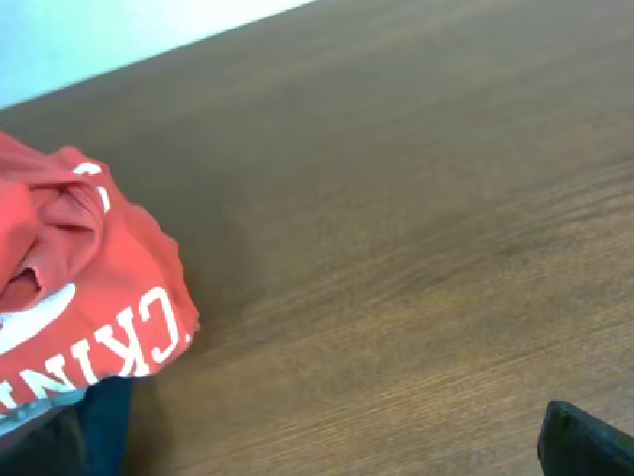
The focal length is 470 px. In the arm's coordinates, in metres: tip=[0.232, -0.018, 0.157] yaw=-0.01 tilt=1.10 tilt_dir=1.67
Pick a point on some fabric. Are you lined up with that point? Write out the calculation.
Fabric: pixel (21, 302)
Spot straight below the gripper: below the image
Gap right in the image ≈ -0.168 m
Gap up in the image ≈ 0.094 m
Image right, in the arm's axes = (cos(yaw), sin(yaw)) = (cos(-0.01), sin(-0.01)) = (1.000, -0.010)
Image up, in the arm's axes = (-sin(yaw), cos(yaw)) = (0.010, 1.000)
Move = gap right · image right + gap up · image up = -0.168 · (1.000, -0.010) + 0.094 · (0.010, 1.000) = (-0.167, 0.096) m
Target = tip + move = (0.232, -0.018) + (-0.167, 0.096) = (0.065, 0.078) m
Length of the move = √((-0.167)² + 0.096²) = 0.193 m
Lined up (within 0.02 m)? 0.193 ≥ 0.02, so no
